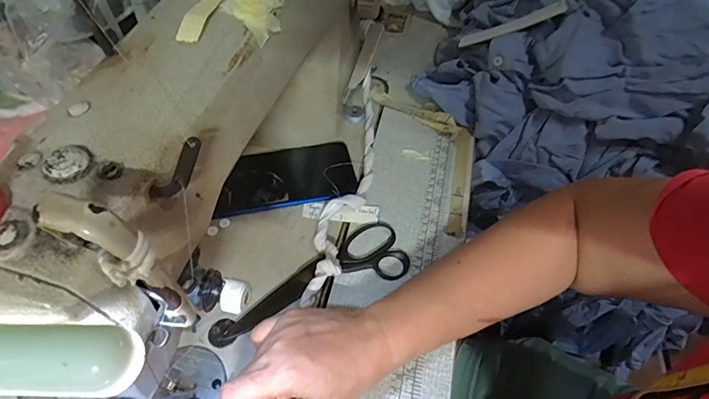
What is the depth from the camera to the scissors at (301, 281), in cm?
39.3
